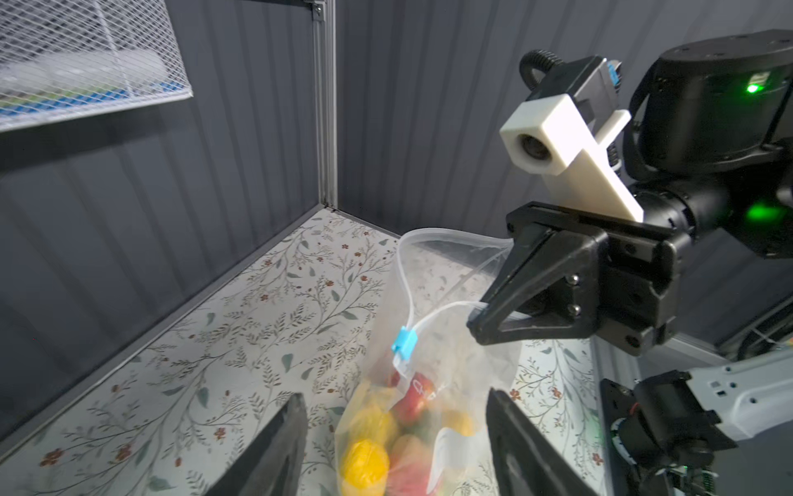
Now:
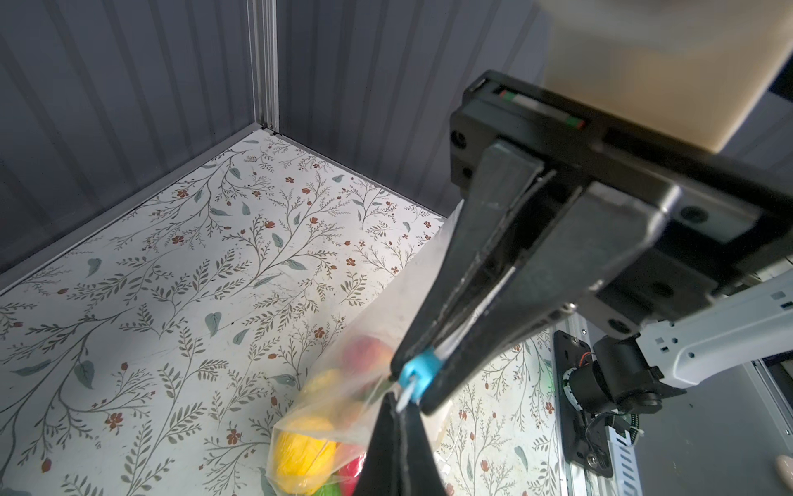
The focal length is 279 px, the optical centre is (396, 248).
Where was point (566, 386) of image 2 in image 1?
[615, 437]
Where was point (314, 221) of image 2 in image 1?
[364, 279]
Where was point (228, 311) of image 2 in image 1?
[298, 353]
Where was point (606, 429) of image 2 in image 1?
[671, 490]
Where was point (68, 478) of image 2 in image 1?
[191, 473]
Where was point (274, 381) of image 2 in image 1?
[331, 411]
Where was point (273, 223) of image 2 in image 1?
[332, 282]
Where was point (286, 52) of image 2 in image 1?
[342, 151]
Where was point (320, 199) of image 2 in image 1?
[369, 260]
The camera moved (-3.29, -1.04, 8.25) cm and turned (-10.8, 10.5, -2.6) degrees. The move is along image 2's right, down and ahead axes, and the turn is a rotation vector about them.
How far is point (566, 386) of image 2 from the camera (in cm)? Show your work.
In image 1: (615, 437)
Lens distortion: small, but non-square pixels can throw off triangulation
Estimated depth ≈ 44.7 cm
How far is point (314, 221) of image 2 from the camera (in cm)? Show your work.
In image 1: (364, 279)
Lens distortion: small
With the camera's turn undone = (364, 279) rotated by (10.8, -10.5, 2.6) degrees = (310, 224)
Disparity in x = 310 − 314 = -4 px, too small to triangulate
Estimated depth ≈ 51.0 cm
